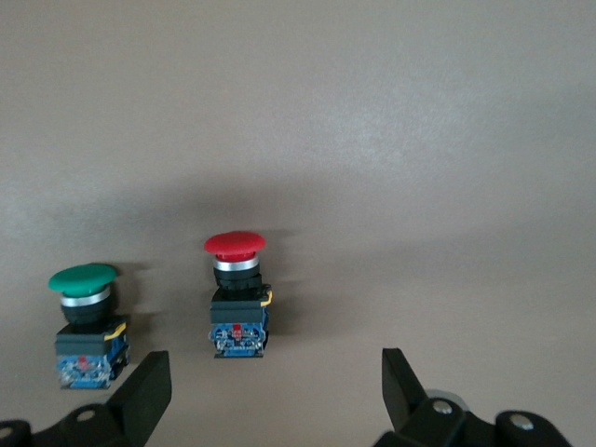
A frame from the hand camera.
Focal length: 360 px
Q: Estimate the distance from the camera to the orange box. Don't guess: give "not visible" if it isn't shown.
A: not visible
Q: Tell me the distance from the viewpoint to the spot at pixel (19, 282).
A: The depth is 257 millimeters.
